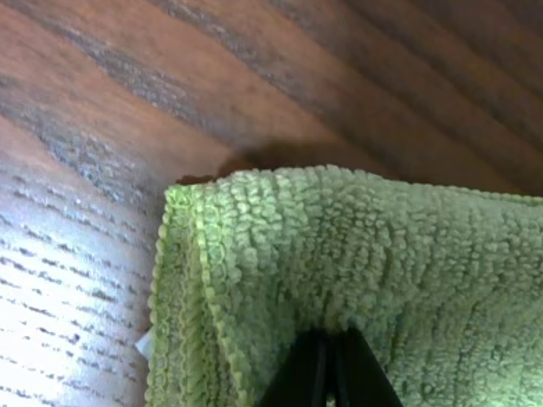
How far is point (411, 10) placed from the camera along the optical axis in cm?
9.4

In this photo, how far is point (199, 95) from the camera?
0.092m

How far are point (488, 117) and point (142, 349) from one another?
0.301 ft

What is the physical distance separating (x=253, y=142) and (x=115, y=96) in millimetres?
28

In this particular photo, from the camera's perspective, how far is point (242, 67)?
0.092m

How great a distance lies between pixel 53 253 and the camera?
9.4 cm

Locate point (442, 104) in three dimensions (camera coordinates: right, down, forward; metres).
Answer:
(0.039, -0.022, 0.097)

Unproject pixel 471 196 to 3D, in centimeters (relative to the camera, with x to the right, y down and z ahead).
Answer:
(4.6, -0.2, 9.8)

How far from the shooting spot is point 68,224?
0.306ft

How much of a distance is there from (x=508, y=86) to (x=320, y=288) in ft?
0.209

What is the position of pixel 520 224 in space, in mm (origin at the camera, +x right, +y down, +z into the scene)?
(57, 5, 97)

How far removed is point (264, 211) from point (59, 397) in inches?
2.23

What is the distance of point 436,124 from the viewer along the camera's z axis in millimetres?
98

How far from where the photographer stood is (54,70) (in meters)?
0.089

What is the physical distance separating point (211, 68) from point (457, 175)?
0.194ft

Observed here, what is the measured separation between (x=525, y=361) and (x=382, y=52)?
0.266 ft

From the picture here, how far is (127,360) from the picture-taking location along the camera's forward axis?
0.098m

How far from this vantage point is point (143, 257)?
0.314ft
